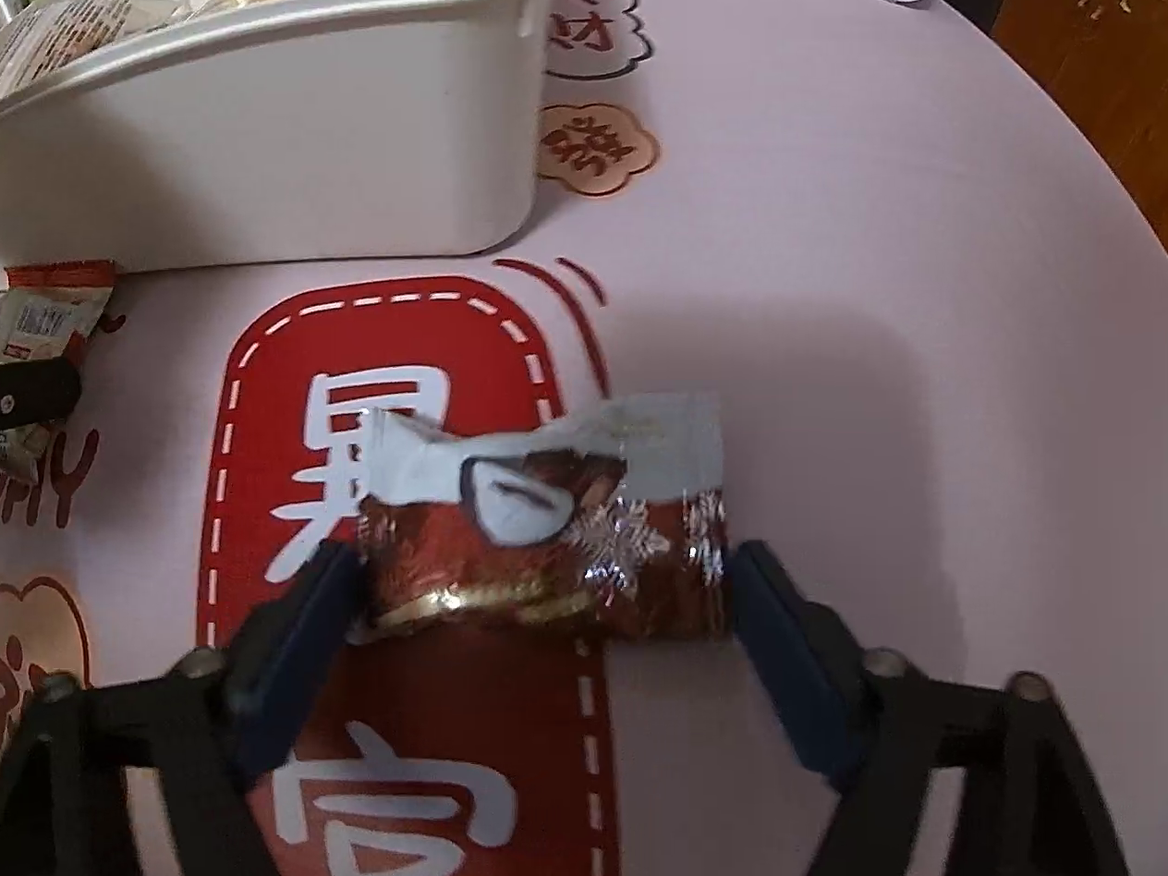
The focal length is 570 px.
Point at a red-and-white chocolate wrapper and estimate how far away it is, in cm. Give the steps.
Position in the image: (589, 519)
Edge pixels: (539, 428), (544, 624)
Apparent size = sqrt((544 - 539)^2 + (624 - 428)^2) = 196 px
Real size ≈ 4.0 cm
Depth = focal length * real size / apparent size = 570 * 4.0 / 196 = 11.6 cm
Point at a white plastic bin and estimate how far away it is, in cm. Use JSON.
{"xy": [368, 119], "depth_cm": 11.0}
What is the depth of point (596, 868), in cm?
8.8
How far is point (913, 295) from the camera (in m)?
0.161
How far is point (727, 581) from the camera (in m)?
0.106
